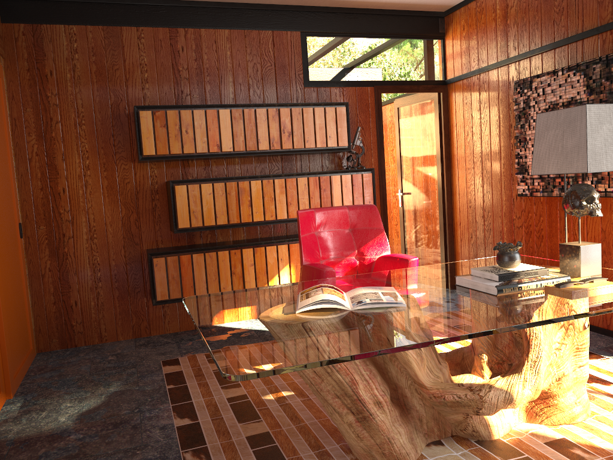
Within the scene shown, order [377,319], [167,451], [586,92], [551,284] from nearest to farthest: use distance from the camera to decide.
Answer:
1. [377,319]
2. [551,284]
3. [167,451]
4. [586,92]

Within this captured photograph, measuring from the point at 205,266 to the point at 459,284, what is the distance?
2208 mm

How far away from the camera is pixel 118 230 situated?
13.3 ft

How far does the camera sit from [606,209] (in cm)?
340

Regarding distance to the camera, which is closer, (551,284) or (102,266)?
(551,284)

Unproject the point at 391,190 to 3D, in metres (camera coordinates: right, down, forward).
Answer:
(0.98, -0.45, 6.12)

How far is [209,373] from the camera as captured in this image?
326cm

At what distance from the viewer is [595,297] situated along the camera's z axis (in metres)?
1.97

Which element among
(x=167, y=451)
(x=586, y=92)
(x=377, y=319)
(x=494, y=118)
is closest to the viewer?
(x=377, y=319)

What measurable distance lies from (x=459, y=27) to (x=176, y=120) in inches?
103

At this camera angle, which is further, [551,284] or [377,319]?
[551,284]

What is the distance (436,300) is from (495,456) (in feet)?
2.17

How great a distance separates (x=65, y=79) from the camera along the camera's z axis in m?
3.87

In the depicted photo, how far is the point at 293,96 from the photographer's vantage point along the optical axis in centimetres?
444

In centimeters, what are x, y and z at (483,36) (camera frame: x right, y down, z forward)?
(146, -159, 436)

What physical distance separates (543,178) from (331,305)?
2477 millimetres

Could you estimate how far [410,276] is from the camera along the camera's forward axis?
2.61 m

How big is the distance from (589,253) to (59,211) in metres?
3.46

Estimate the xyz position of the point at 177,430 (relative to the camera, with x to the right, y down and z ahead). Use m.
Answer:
(-0.61, 0.95, 2.51)

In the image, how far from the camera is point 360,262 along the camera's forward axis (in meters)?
3.45

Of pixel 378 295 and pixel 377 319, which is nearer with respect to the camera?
pixel 377 319

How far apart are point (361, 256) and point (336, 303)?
1420mm

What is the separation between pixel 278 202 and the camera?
13.5 ft
